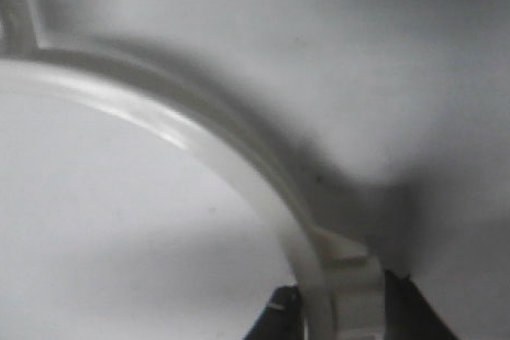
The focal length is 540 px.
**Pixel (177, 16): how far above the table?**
Approximately 0.0 cm

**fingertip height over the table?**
Approximately 2.1 cm

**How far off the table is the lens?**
Approximately 12.1 cm

